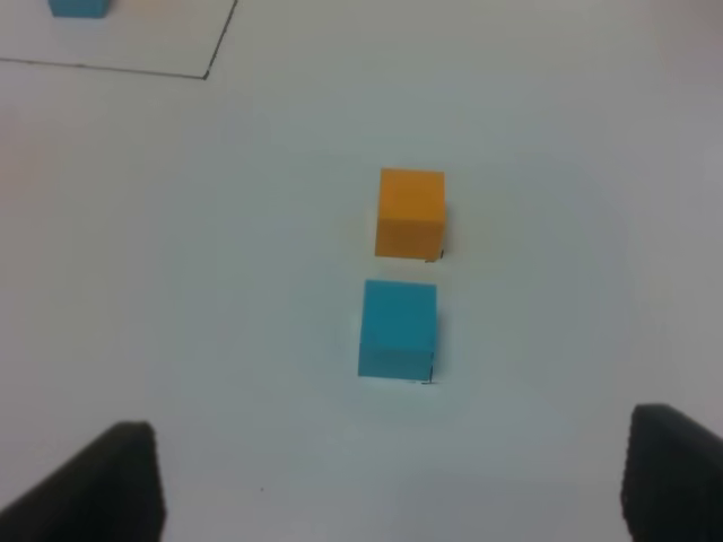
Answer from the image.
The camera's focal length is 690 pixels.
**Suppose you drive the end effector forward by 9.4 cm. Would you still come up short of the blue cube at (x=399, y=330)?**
Yes

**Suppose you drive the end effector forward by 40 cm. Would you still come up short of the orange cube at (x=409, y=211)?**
No

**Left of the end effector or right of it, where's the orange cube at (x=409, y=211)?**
Right

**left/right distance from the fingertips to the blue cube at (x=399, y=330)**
2.3 cm to the right

